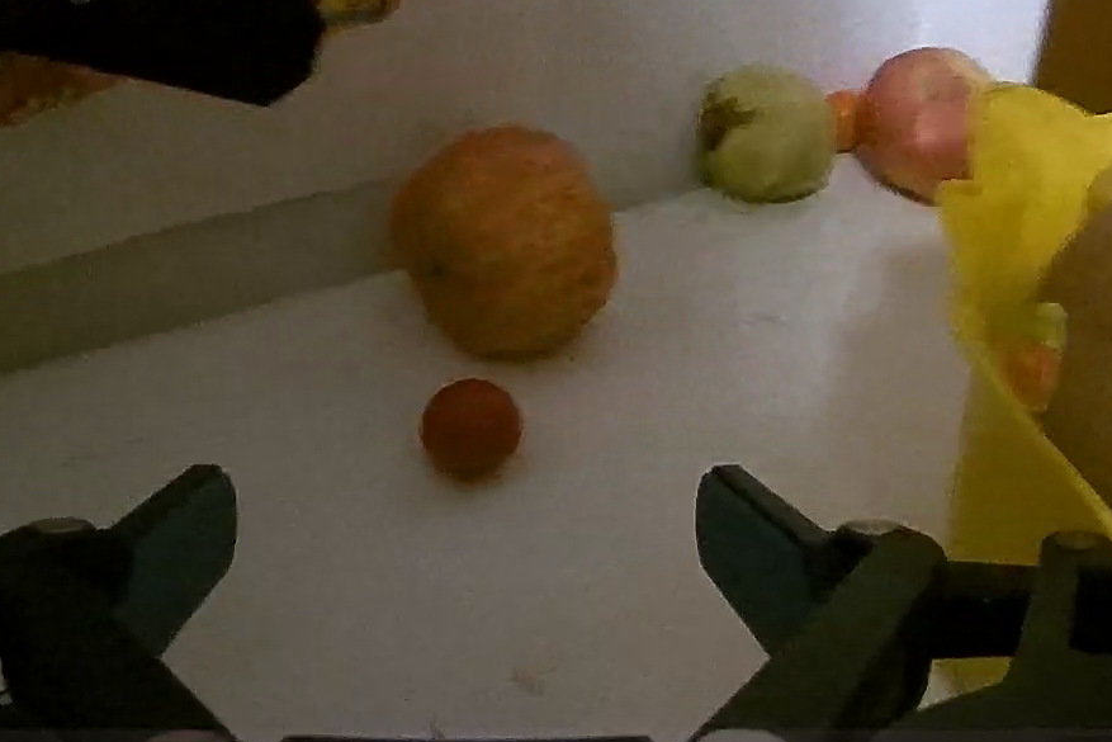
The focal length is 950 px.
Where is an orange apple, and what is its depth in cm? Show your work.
Location: (507, 244)
Edge pixels: (449, 145), (568, 344)
Size in pixels = √((568 - 449)² + (344 - 145)²) = 232 px
Physical size ≈ 6.8 cm
Depth = focal length · physical size / size in pixels = 950 · 6.8 / 232 = 27.8 cm
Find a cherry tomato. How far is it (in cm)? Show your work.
Location: (472, 428)
Edge pixels: (438, 469), (503, 388)
Size in pixels = √((503 - 438)² + (469 - 388)²) = 104 px
Physical size ≈ 2.7 cm
Depth = focal length · physical size / size in pixels = 950 · 2.7 / 104 = 24.7 cm
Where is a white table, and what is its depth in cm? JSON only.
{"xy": [710, 396], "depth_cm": 27.0}
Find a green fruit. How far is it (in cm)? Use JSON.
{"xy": [767, 136], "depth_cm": 34.8}
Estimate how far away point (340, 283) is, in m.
0.319
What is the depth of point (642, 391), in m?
0.273
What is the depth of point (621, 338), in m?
0.294
